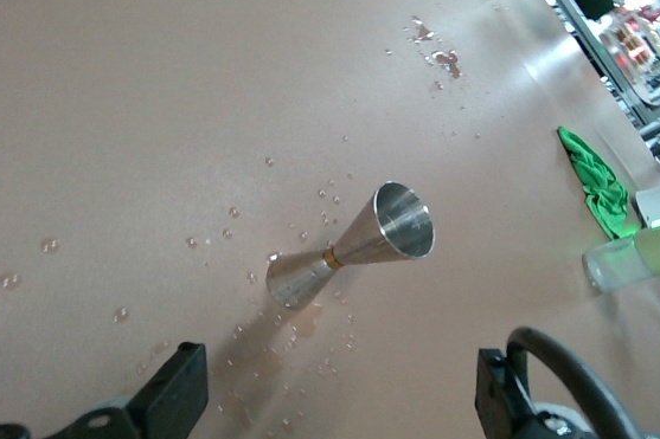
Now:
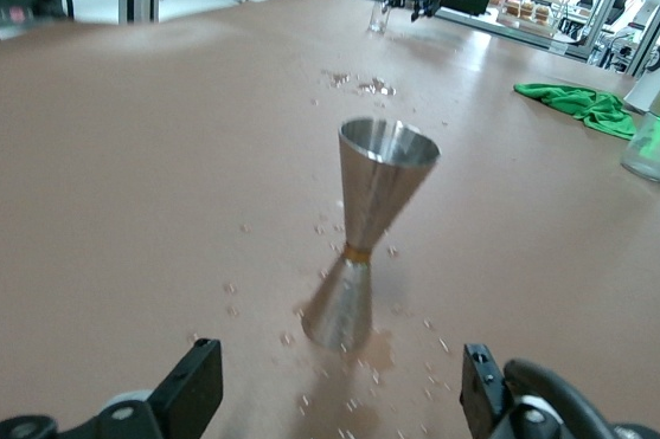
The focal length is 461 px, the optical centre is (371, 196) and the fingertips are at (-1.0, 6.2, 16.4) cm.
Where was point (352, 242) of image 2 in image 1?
[335, 252]
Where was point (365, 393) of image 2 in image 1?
[281, 345]
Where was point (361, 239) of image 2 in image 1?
[342, 256]
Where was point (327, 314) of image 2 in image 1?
[288, 278]
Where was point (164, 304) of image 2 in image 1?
[181, 202]
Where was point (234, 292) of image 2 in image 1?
[234, 217]
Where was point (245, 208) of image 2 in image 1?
[278, 140]
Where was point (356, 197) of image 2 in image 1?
[357, 239]
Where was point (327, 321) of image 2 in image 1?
[286, 282]
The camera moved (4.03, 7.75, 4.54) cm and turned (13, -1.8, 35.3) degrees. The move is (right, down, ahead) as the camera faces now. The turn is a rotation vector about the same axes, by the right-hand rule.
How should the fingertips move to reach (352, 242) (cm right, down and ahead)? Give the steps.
Match in image 1: (335, 252)
Lens distortion: small
Without the rotation = (335, 252) rotated by (-13, 1.8, -35.3) degrees = (421, 363)
Parallax in y = 363 - 242 = 121 px
Pixels from centre = 363 - 196 = 167 px
Depth = (focal length × move down - pixels from centre × move ahead) / parallax = (461 × 7.75 - 167 × 4.54) / 121 = (3572.75 - 758.18) / 121 = 2814.57 / 121 = 23.3 cm
Right of the camera = (x - centre x) × depth / focal length = (352 - 371) × 23.3 / 461 = -1.0 cm
Down from the camera = (y - centre y) × depth / focal length = (242 - 196) × 23.3 / 461 = 2.3 cm
From the fingertips = (right, down, depth) - fingertips = (-1.0, 2.3, 23.3) - (-1.0, 6.2, 16.4) = (0.0, -3.9, 6.9) cm
Between the fingers? no
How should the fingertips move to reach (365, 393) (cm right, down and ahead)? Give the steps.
Match in image 1: (281, 345)
Lens distortion: small
Without the rotation = (281, 345) rotated by (-13, 1.8, -35.3) degrees = (433, 489)
Parallax in y = 489 - 393 = 96 px
Pixels from centre = 489 - 196 = 293 px
Depth = (focal length × move down - pixels from centre × move ahead) / parallax = (461 × 7.75 - 293 × 4.54) / 96 = (3572.75 - 1330.22) / 96 = 2242.53 / 96 = 23.4 cm
Right of the camera = (x - centre x) × depth / focal length = (365 - 371) × 23.4 / 461 = -0.3 cm
Down from the camera = (y - centre y) × depth / focal length = (393 - 196) × 23.4 / 461 = 10.0 cm
From the fingertips = (right, down, depth) - fingertips = (-0.3, 10.0, 23.4) - (-1.0, 6.2, 16.4) = (0.7, 3.8, 7.0) cm
Between the fingers? no
